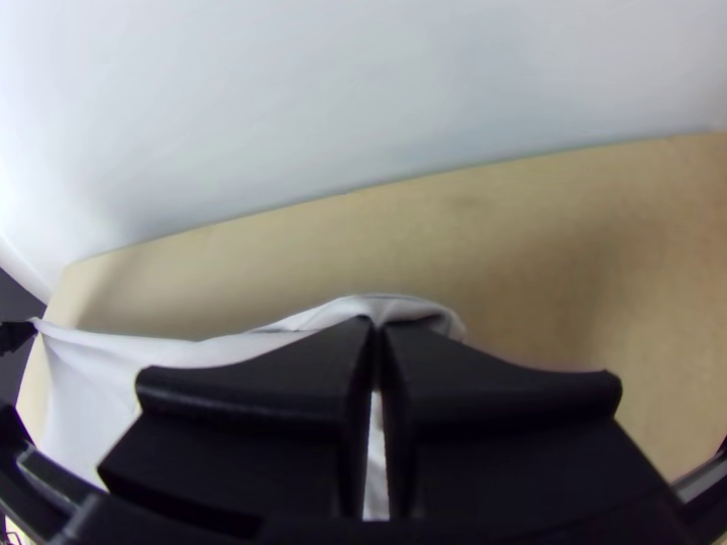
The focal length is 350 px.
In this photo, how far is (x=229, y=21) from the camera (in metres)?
0.208

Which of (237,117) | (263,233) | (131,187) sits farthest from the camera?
(131,187)

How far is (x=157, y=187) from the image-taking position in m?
0.373

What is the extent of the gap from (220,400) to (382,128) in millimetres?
294

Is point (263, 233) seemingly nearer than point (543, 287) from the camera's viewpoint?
No

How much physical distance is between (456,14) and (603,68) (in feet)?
0.459

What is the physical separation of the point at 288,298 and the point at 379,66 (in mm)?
200

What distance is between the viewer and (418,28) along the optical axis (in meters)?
0.210

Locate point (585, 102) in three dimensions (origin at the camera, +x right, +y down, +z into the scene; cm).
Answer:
(20.0, -14.8, 23.7)

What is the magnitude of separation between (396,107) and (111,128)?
12.66 inches

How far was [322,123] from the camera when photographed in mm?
292

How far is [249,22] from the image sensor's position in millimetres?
210

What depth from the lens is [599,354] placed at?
0.158 metres

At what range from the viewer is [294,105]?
27.7 cm

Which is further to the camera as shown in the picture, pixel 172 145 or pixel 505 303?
pixel 172 145

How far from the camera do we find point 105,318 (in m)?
0.380

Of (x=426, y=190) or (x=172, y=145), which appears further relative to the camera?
(x=172, y=145)

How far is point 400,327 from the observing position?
0.093 meters

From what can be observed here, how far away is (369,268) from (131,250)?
1.338 feet

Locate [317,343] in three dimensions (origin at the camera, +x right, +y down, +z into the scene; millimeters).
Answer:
(-10, 16, 74)

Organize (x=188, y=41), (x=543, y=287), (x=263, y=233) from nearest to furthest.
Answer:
(x=543, y=287)
(x=188, y=41)
(x=263, y=233)

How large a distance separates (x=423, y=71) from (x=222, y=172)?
23.7 cm

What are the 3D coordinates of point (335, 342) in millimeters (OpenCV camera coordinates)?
(-6, 16, 76)
